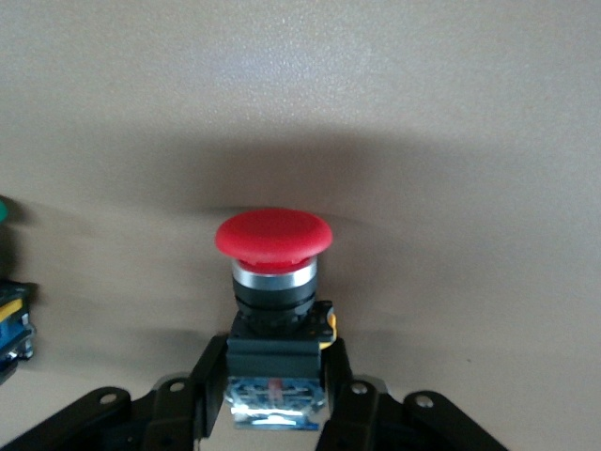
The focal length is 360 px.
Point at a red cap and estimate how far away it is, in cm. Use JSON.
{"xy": [272, 240], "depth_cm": 11.6}
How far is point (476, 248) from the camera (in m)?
0.140
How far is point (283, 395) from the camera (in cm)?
13.3
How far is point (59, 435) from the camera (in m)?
0.095
